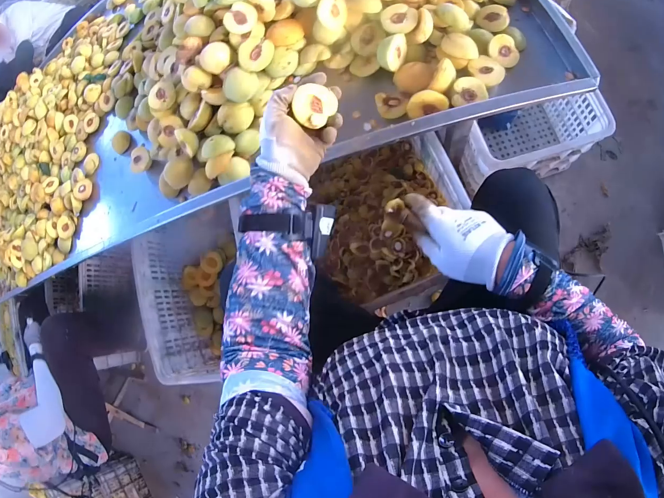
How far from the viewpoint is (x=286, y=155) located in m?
0.354

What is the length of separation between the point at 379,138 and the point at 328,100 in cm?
9.7

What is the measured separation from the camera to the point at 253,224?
35.7 cm

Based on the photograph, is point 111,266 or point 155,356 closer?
point 155,356

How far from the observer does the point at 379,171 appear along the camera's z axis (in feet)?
2.503

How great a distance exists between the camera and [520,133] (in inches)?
29.56

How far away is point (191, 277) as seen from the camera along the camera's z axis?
2.811 feet

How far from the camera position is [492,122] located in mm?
774

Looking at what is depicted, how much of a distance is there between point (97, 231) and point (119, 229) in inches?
4.20

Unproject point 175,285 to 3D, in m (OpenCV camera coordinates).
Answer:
(-0.448, 0.110, 0.863)

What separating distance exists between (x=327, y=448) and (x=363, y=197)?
0.565 meters

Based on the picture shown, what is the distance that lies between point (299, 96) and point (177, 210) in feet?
0.998

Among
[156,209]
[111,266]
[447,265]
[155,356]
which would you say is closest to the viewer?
[447,265]

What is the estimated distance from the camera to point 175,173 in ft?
1.740

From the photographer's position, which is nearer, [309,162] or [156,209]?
[309,162]

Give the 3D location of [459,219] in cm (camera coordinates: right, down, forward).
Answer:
(14.6, -3.3, 35.6)

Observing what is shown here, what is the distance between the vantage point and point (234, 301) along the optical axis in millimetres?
349

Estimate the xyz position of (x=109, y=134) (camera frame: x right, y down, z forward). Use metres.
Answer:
(-0.584, -0.277, 0.667)

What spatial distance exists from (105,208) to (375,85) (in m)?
0.674

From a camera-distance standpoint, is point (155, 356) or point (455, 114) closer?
point (455, 114)

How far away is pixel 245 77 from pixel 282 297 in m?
0.357

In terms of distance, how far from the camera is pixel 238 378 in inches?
11.68

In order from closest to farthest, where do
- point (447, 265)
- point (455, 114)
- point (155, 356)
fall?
1. point (447, 265)
2. point (455, 114)
3. point (155, 356)
